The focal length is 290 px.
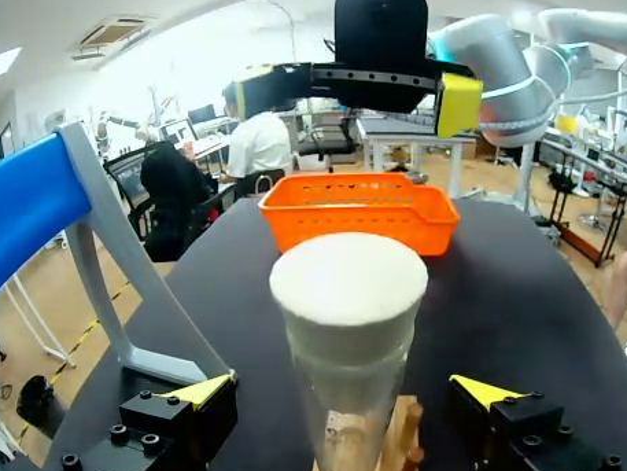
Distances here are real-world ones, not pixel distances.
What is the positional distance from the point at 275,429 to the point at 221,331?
0.494 ft

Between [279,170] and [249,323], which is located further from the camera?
[279,170]

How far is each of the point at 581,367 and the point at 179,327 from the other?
1.366 feet

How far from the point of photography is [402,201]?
51.5 centimetres

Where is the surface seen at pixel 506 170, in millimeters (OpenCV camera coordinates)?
(2751, -1034, 3489)

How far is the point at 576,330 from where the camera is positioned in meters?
0.241

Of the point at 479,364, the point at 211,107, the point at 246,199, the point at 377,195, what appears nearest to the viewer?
the point at 479,364

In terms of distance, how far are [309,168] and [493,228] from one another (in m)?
3.271

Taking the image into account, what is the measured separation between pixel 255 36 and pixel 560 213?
519.4cm

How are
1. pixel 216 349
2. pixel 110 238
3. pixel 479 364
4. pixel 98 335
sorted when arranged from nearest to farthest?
pixel 110 238 → pixel 479 364 → pixel 216 349 → pixel 98 335

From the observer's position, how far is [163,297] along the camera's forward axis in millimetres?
207

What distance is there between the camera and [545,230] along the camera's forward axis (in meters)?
1.732

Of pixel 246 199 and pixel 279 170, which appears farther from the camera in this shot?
pixel 279 170

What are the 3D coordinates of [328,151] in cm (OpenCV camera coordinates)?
(12.1, -72.9, 246.0)

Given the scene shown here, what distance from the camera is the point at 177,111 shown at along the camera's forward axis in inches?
119.23

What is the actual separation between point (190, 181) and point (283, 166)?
75.2 centimetres

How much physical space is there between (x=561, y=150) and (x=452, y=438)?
2527 mm

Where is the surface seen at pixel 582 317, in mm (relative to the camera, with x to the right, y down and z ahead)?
(359, 97, 254)

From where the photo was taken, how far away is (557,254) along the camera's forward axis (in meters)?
0.381

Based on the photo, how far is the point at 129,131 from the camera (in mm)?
2593

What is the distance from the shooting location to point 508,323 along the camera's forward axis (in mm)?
280

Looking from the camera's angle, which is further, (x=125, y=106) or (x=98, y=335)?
(x=125, y=106)

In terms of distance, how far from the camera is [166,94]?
9.818 feet
